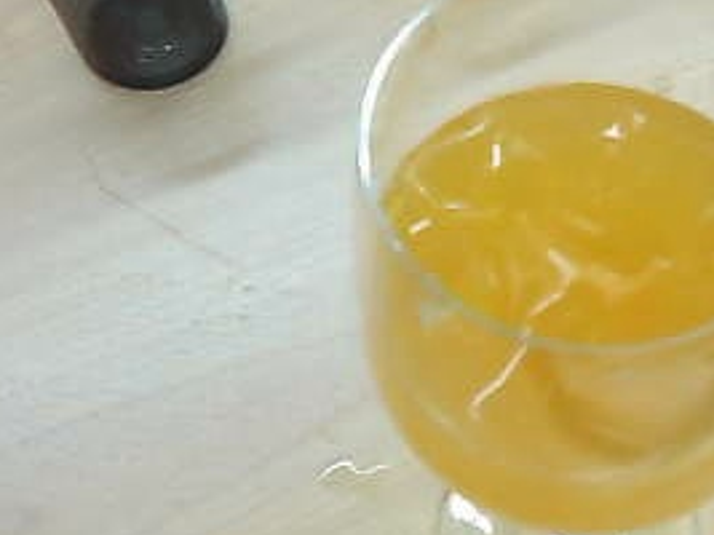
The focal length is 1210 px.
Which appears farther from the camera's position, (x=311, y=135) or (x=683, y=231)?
(x=311, y=135)

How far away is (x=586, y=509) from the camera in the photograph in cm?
19.7

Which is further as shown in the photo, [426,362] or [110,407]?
[110,407]

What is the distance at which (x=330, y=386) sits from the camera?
36.8 centimetres

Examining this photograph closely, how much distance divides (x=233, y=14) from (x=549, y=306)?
0.279 meters

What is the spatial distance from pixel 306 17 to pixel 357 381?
136 millimetres

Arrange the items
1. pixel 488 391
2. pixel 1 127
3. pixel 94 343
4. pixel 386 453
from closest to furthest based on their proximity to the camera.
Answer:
pixel 488 391
pixel 386 453
pixel 94 343
pixel 1 127

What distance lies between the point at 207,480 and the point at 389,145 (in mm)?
196

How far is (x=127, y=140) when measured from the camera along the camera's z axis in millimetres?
418

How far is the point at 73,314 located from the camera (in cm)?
39.0

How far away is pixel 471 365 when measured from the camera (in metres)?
0.174

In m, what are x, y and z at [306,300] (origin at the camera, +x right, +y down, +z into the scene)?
(-0.015, 0.010, 0.383)

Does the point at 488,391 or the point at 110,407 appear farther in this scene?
the point at 110,407

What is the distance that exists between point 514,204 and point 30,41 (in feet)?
0.952

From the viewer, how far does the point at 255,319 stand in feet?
1.253

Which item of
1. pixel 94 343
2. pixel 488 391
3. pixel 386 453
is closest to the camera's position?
pixel 488 391

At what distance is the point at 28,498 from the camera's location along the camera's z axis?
36.4cm

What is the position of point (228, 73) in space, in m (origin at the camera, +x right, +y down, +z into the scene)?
(-0.041, -0.064, 0.426)

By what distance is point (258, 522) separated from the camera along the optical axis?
1.152 feet

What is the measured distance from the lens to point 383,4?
0.432 meters

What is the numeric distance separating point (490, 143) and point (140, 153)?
23.9 cm

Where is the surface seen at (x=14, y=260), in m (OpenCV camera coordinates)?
(-0.103, -0.001, 0.402)

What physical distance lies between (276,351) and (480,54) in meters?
0.198
